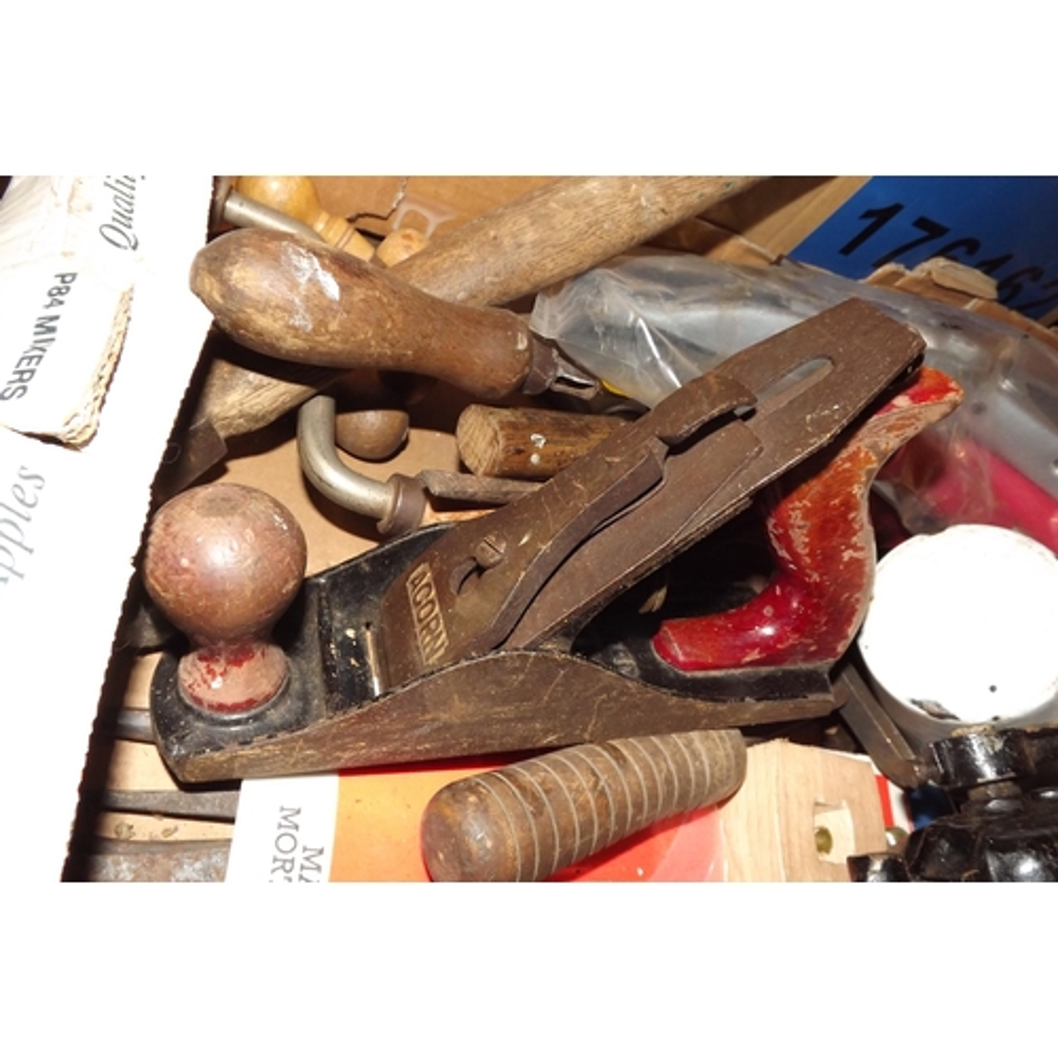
Need depth of the wooden tool handle at (352, 314) from the camera. [cm] Roughly is fine. Answer in JSON. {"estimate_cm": 49}
Need depth of the brown wooden knob at (225, 589) from the camera. [cm] Roughly is fine. Answer in JSON. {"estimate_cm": 46}
Need depth of the surface at (1056, 532) from the camera. [cm] Roughly is fine. Answer in JSON. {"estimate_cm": 63}
